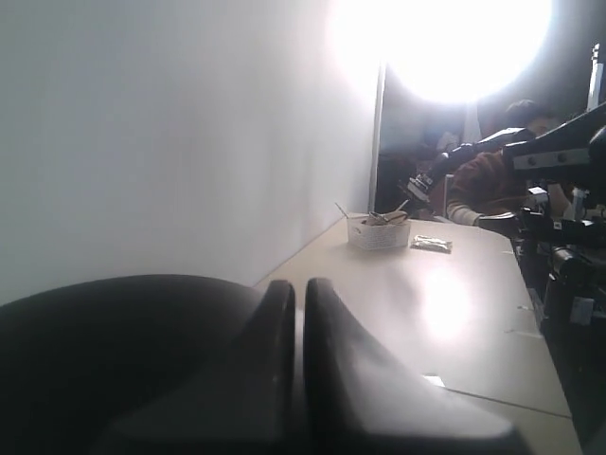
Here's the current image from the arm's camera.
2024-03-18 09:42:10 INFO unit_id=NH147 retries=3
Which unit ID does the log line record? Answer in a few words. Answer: Unit ID NH147
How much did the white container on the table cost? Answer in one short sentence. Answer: The photo can't tell us what the container cost.
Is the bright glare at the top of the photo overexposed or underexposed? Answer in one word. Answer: Overexposed
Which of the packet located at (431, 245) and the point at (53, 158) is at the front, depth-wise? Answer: The point at (53, 158).
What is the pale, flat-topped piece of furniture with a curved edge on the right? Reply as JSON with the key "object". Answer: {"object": "table"}
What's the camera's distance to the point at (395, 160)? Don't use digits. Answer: Two hundred thirty-seven centimetres.
